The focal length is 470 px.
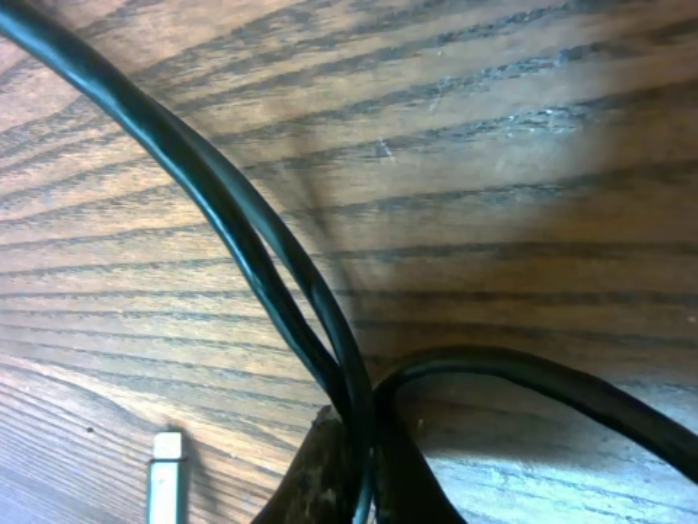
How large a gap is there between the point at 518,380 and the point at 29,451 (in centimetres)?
21.0

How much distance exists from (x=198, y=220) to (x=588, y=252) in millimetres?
72

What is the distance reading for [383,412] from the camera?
88 millimetres

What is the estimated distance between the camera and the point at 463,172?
6.7 cm

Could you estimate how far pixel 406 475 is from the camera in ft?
0.214

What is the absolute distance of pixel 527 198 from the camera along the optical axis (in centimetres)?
6.5

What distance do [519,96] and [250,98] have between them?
0.142ft

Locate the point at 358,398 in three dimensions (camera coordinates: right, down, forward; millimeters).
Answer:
(2, 23, 79)

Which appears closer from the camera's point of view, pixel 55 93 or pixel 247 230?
pixel 247 230

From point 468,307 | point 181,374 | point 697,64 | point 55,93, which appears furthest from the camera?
point 181,374

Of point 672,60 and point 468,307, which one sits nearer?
point 672,60

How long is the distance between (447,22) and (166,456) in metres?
0.137

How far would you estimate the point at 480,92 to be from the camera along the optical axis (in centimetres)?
6.2

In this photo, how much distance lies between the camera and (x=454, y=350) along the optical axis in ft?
0.259

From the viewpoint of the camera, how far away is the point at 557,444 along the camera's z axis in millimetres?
79

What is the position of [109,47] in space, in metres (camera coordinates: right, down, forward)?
(-0.044, -0.040, 0.089)

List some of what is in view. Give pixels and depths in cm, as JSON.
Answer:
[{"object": "small silver plug", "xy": [165, 473], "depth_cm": 13.9}]

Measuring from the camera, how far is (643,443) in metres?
0.068
